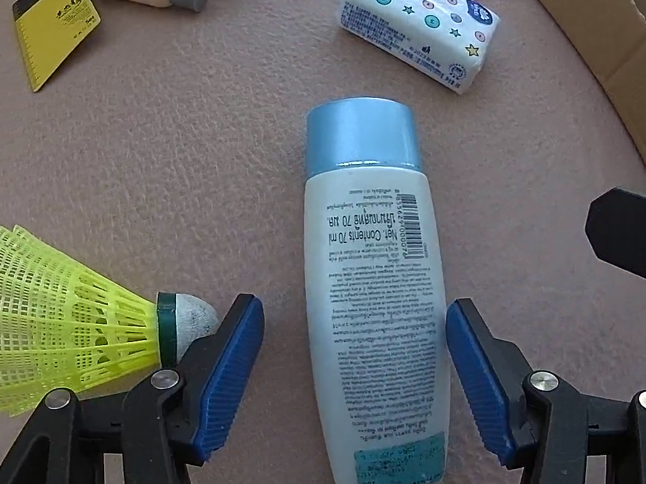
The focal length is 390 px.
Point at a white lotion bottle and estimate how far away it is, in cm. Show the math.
Location: (375, 312)
Opposite edges: (306, 302), (444, 293)
Span in pixels = sqrt((444 - 306)^2 + (302 - 293)^2) = 138 px
Actual span ≈ 4.4 cm
Depth = focal length * actual span / span in pixels = 390 * 4.4 / 138 = 12.4 cm
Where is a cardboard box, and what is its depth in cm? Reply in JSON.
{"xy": [637, 22], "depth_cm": 17.5}
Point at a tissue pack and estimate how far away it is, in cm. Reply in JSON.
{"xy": [416, 31], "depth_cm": 16.7}
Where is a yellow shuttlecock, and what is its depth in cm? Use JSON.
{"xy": [56, 331], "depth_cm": 7.8}
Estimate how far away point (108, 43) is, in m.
0.16
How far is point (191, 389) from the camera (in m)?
0.07
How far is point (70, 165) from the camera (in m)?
0.14
